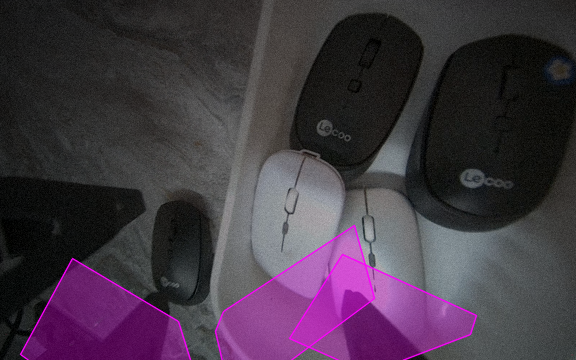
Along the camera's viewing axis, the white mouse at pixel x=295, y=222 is 15.5 cm out.
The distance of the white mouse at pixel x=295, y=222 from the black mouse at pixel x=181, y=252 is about 11.7 cm.
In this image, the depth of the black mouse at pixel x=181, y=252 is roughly 20.7 cm.
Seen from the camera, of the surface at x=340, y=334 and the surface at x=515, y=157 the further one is the surface at x=340, y=334.
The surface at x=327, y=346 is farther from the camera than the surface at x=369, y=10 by 2.4 cm.
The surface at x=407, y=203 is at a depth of 16.3 cm.
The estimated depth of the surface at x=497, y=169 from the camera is 13.5 cm.
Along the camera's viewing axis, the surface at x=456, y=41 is 15.2 cm out.
